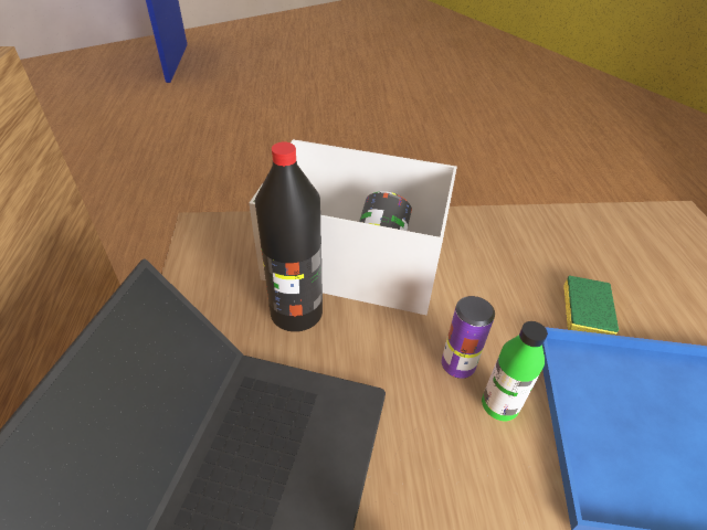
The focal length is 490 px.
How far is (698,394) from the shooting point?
72.3 centimetres

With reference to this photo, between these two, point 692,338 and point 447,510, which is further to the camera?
point 692,338

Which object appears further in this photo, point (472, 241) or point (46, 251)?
point (472, 241)

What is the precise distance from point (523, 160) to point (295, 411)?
2044 millimetres

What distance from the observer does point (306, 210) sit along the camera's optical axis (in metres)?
0.631

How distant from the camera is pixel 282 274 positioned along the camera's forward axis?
2.284ft

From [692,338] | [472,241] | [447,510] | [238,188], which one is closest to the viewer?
[447,510]

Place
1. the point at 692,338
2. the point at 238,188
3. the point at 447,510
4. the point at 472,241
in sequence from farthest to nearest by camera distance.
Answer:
the point at 238,188 > the point at 472,241 > the point at 692,338 > the point at 447,510

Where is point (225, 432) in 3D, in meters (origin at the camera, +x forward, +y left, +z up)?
(0.648, 0.170, -0.223)

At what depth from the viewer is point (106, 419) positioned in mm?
547

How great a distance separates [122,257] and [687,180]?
8.204 feet

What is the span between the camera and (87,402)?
535mm

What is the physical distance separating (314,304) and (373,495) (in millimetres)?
287

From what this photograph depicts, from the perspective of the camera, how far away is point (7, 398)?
717 mm

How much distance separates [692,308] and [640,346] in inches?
6.44

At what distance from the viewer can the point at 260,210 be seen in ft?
2.084

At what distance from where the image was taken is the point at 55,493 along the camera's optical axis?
0.488m

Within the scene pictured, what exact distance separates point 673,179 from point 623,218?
159.3cm

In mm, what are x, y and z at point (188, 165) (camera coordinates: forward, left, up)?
(2249, 764, 463)

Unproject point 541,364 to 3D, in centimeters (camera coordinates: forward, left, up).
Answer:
(60.6, -23.5, -12.5)

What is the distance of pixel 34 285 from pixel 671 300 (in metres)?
1.088

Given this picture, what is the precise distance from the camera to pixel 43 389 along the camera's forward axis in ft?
1.647
